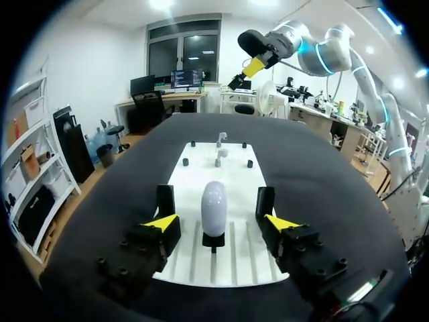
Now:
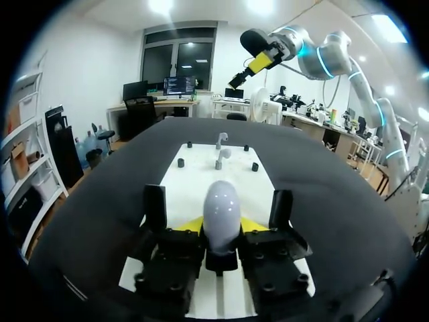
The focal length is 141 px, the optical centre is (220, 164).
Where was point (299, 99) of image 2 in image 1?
[306, 90]
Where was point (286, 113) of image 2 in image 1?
[293, 105]
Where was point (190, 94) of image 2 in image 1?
[198, 87]
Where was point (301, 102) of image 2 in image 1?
[308, 94]
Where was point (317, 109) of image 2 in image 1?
[325, 100]
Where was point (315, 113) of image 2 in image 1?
[323, 104]
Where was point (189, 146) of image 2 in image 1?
[193, 145]
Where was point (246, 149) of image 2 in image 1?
[244, 147]
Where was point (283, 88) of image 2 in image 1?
[291, 79]
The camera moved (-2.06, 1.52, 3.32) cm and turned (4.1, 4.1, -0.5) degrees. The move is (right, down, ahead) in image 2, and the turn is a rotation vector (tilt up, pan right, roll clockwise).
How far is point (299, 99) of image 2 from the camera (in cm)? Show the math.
In image 1: (306, 90)
Lens distortion: too large to triangulate
Depth by eye ≈ 154.2 cm
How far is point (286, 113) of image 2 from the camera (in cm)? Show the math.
In image 1: (293, 105)
Lens distortion: too large to triangulate
Depth by eye ≈ 152.1 cm
